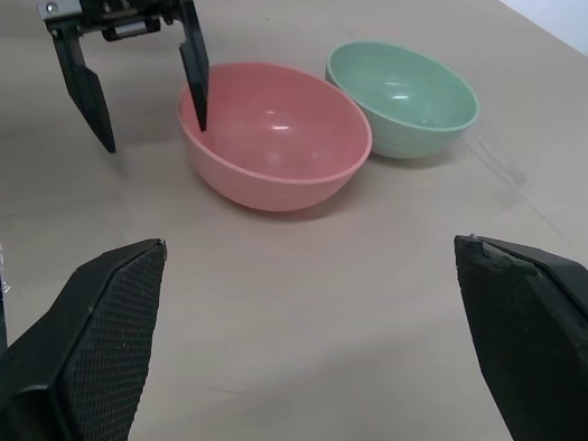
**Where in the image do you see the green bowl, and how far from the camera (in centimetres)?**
column 404, row 99, 41.7 cm

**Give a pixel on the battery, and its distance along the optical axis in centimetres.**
I can't see the battery here.

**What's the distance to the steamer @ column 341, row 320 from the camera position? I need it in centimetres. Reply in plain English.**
I can't find the steamer in this picture.

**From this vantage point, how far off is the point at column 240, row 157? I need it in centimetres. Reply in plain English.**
Maybe 32.2 cm.

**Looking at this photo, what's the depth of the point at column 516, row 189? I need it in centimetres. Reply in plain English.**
About 38.9 cm from the camera.

